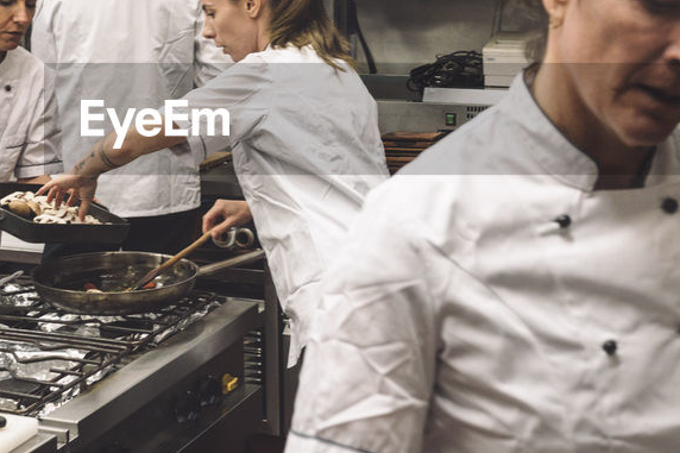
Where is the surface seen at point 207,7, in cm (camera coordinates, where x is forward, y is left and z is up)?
(314, 32, 53)

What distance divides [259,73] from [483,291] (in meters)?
1.95

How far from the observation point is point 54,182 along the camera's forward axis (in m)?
3.05

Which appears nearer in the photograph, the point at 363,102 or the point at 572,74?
the point at 572,74

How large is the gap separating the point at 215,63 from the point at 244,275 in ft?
2.24

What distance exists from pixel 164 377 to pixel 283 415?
6.30 ft

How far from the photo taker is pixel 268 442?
4392mm

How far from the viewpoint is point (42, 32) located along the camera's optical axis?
13.6 feet

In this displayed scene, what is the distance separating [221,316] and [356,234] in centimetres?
157

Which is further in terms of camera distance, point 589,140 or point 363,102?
point 363,102

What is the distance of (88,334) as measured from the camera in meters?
2.53

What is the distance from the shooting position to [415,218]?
114 centimetres

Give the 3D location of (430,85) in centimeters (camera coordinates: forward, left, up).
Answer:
(469, -33, 51)

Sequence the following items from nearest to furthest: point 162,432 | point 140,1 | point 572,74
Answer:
point 572,74 < point 162,432 < point 140,1

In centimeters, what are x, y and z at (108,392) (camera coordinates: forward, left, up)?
(225, 40, -28)

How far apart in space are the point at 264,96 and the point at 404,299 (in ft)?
6.32

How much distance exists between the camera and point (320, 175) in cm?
298

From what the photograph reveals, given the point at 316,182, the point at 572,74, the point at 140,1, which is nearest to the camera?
the point at 572,74

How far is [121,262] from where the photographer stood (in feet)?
9.28

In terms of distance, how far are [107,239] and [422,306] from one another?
1.78 m

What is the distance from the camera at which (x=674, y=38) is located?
3.41ft

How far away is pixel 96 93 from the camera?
4120mm

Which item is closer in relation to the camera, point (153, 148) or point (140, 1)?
point (153, 148)
